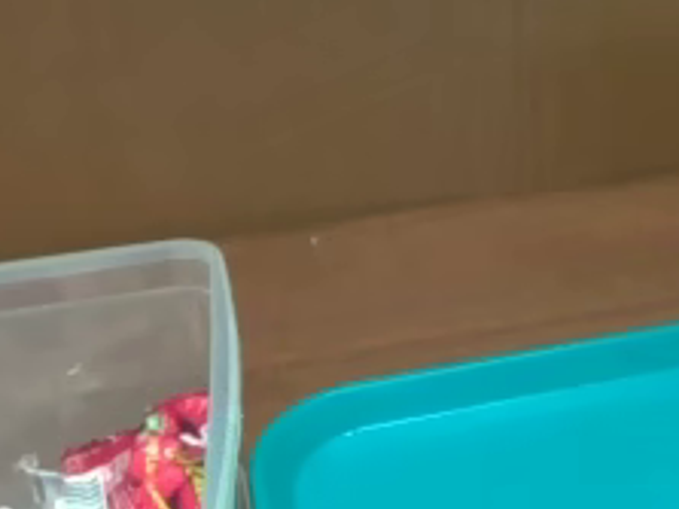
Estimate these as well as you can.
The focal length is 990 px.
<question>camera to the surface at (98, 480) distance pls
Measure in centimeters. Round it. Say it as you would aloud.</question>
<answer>Thirty-two centimetres.</answer>
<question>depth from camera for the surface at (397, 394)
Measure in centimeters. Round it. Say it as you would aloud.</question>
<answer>Forty-one centimetres.</answer>
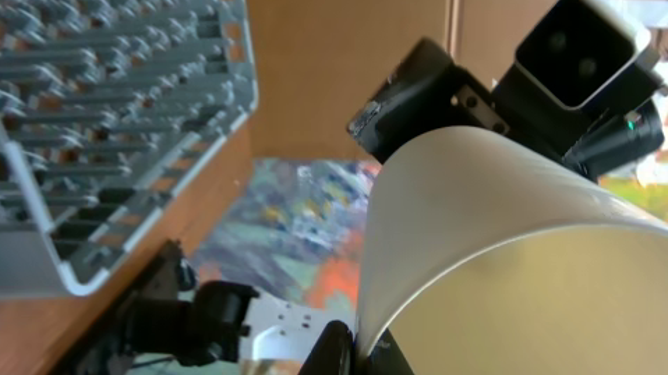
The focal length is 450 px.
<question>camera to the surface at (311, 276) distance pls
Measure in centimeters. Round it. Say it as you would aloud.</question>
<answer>One hundred fifteen centimetres.</answer>
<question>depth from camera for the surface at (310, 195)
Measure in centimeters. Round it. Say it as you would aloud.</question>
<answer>One hundred five centimetres.</answer>
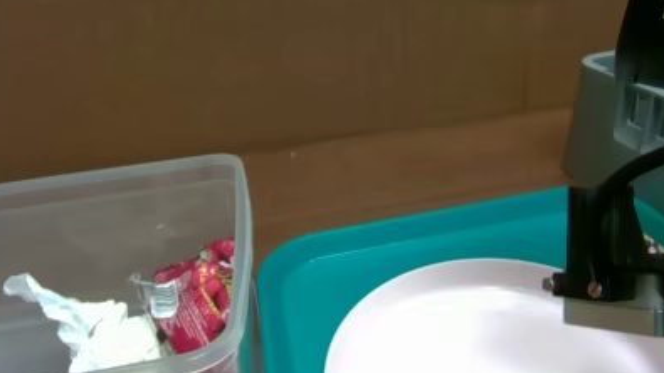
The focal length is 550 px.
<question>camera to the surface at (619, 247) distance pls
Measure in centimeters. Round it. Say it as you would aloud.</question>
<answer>Eighteen centimetres.</answer>
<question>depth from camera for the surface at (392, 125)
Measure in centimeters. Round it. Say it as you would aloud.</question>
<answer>Sixty-three centimetres.</answer>
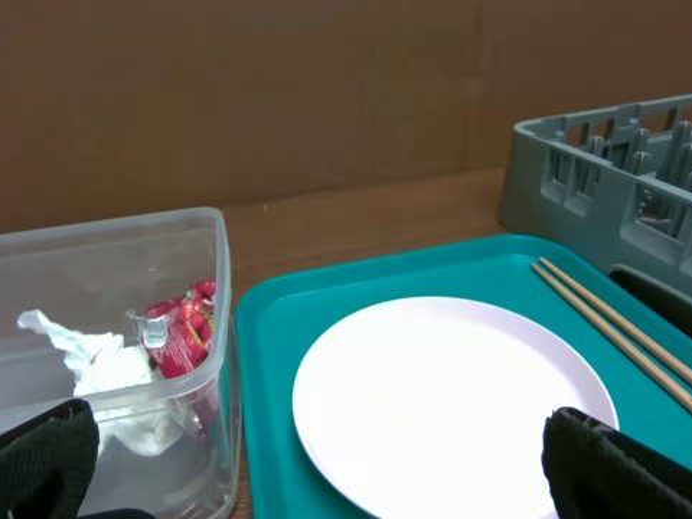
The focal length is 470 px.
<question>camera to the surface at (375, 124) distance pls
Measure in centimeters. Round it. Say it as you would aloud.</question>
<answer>Sixty centimetres.</answer>
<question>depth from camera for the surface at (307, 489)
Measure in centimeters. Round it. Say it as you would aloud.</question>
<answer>Twenty-six centimetres.</answer>
